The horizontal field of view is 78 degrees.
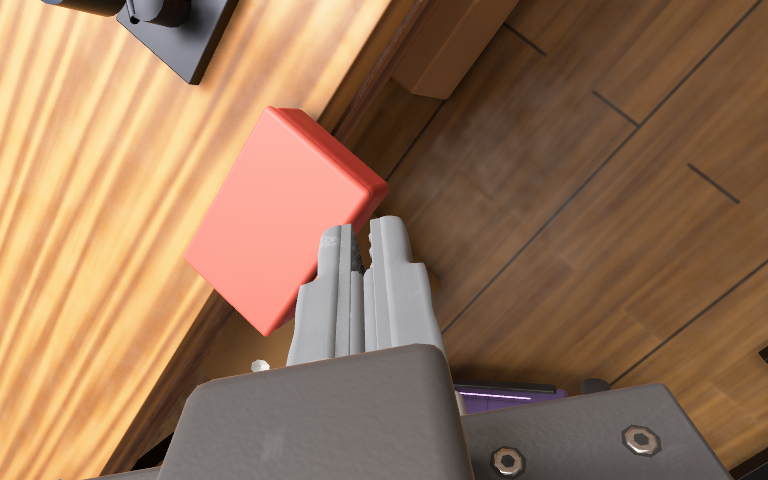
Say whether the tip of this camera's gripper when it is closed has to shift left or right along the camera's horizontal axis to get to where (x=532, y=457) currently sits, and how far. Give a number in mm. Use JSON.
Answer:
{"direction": "right", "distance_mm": 25}

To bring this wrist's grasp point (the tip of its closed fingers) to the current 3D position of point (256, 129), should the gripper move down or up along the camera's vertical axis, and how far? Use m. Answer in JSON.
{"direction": "up", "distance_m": 0.108}

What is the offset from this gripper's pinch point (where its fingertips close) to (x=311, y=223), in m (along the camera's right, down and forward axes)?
(-0.063, -0.021, 0.282)

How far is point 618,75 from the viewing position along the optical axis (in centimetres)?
103.5

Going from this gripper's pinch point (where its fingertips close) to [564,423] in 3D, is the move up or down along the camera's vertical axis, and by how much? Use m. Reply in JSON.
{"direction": "down", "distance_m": 0.021}

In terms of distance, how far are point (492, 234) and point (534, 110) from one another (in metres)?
0.32

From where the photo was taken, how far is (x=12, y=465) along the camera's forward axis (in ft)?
2.81

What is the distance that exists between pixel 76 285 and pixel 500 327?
969 mm

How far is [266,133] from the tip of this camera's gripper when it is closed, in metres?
0.31

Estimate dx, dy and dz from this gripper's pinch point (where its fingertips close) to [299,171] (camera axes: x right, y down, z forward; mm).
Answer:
(-72, -68, 274)

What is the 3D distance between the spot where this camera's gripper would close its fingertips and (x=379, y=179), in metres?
0.30

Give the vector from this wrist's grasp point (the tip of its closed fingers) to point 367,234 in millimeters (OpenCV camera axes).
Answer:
(-37, -19, 1039)

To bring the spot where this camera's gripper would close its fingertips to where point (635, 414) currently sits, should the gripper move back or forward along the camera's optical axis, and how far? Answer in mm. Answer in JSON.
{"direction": "back", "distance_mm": 92}

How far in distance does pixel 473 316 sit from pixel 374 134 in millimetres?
561

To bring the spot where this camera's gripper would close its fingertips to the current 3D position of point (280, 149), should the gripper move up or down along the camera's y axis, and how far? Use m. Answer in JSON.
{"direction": "up", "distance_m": 0.088}

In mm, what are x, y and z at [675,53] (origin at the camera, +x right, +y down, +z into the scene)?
(610, -390, 989)

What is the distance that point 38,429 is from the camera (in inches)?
31.43

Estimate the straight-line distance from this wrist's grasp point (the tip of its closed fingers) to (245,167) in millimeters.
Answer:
329

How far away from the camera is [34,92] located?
621mm

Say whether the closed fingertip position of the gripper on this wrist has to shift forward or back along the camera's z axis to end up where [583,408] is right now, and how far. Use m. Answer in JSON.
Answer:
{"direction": "back", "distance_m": 0.090}
